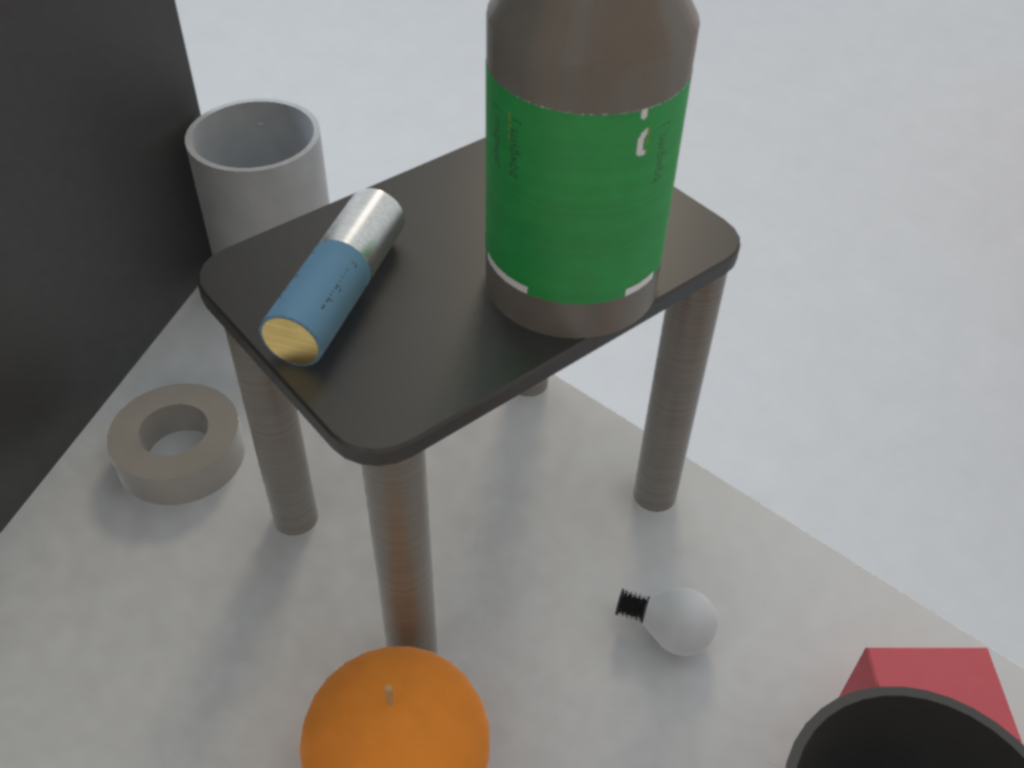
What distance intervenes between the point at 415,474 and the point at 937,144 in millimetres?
1939

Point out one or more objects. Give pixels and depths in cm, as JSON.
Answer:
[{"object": "bulb", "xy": [673, 618], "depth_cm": 40.4}, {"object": "battery", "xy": [332, 278], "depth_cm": 32.2}]

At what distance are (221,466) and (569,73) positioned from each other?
27.8cm

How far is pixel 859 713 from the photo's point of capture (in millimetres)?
305

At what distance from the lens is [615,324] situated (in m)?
0.333

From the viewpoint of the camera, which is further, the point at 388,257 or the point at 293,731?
the point at 293,731

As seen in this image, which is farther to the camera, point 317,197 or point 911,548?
point 911,548

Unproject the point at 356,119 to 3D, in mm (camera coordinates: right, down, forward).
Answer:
(-307, -521, 1998)

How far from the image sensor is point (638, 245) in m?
0.313

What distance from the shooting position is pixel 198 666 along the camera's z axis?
1.351 ft

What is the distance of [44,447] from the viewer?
0.471 meters

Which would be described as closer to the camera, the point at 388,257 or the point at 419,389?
the point at 419,389

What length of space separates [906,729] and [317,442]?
0.294 m

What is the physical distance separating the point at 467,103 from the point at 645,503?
1.703 meters

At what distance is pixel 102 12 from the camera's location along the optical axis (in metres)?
0.441

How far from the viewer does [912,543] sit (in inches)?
52.12

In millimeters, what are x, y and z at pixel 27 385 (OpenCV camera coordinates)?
(-215, 1, 449)

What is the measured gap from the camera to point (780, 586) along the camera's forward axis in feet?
1.457
